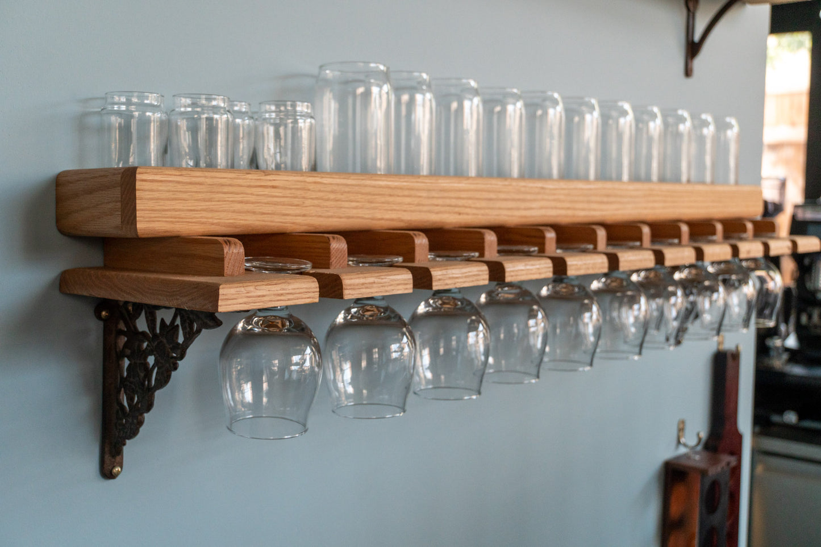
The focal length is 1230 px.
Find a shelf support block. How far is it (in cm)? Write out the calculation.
Pixel: (138, 367)
Edge pixels: (101, 474), (162, 308)
Apparent size = sqrt((162 - 101)**2 + (474 - 308)**2) = 177 px
Actual size ~ 17.2 cm
Depth = focal length * actual size / apparent size = 1230 * 17.2 / 177 = 119.5 cm
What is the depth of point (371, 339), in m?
1.135
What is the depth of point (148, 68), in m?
1.217
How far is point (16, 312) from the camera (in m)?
1.157
